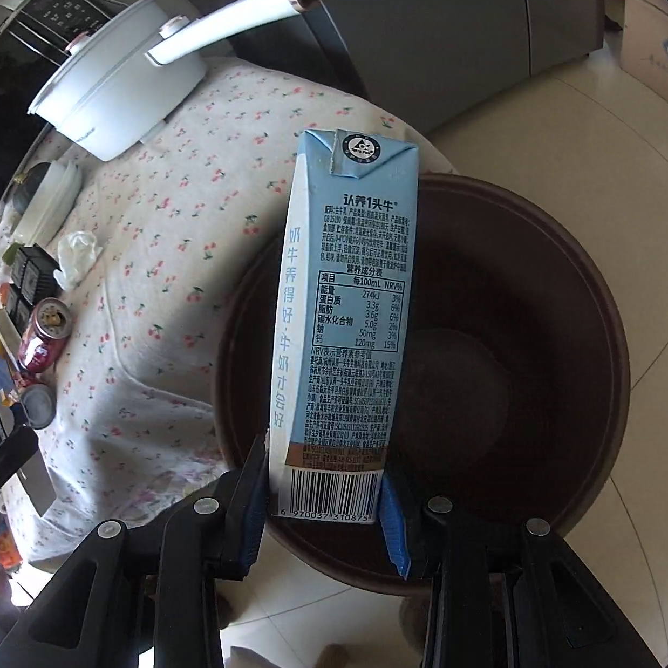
Can you tell whether the light-blue milk carton at x=348, y=314 is broader than 3.1 in? Reply YES or NO.
Answer: NO
How much distance lies between the dark brown round bin at x=510, y=357 and the light-blue milk carton at x=348, y=314, point to point?
Answer: 12.5 in
I need to know which of the dark brown round bin at x=510, y=357 and the light-blue milk carton at x=348, y=314 is farther from the camera.
Answer: the dark brown round bin
